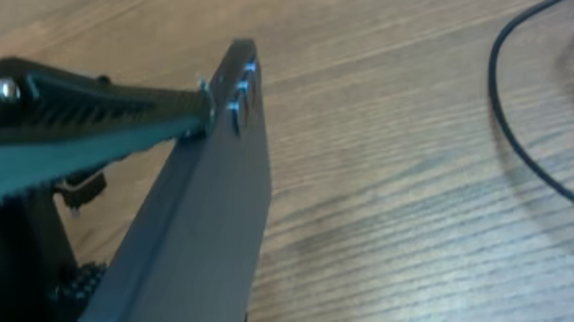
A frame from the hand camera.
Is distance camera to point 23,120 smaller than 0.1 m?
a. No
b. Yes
a
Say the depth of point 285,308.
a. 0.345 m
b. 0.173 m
a
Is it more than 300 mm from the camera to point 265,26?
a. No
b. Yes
b
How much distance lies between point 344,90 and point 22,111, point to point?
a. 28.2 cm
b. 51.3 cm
a
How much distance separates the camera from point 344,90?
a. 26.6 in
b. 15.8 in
b
